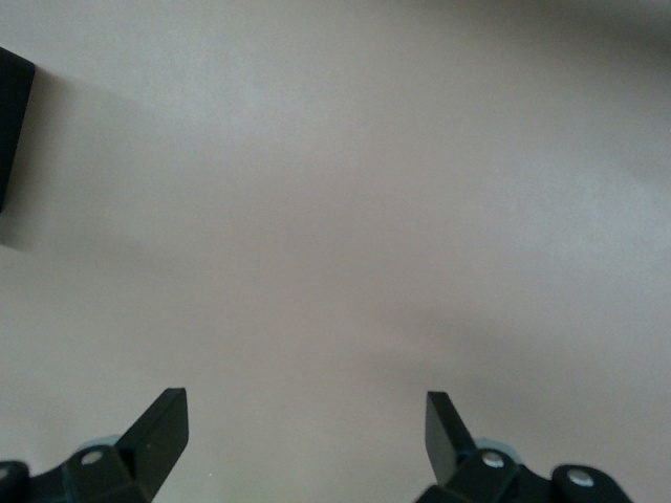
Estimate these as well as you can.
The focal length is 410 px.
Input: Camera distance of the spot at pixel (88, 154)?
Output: The camera is 557mm from the spot at pixel (88, 154).
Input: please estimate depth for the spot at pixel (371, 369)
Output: Depth: 587mm.
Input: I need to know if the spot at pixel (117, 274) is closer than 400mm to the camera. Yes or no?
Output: no
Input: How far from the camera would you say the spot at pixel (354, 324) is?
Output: That's 578mm.
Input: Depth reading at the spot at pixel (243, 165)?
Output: The depth is 551mm.
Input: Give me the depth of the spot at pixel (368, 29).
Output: 520mm or so.
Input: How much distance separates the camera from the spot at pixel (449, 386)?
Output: It's about 586mm away.
